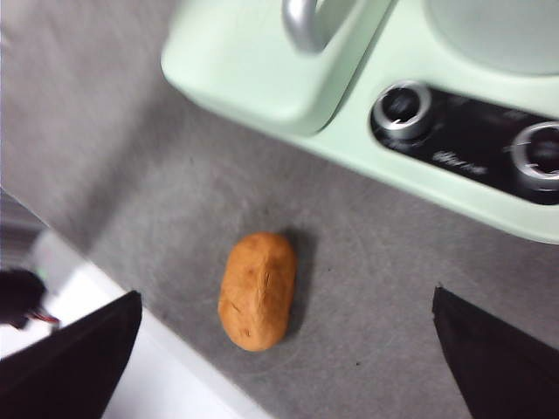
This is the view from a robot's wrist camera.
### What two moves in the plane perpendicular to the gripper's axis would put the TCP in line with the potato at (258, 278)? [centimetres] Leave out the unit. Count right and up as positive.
(-2.1, -8.4)

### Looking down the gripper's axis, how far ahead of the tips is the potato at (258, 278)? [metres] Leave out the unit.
0.152

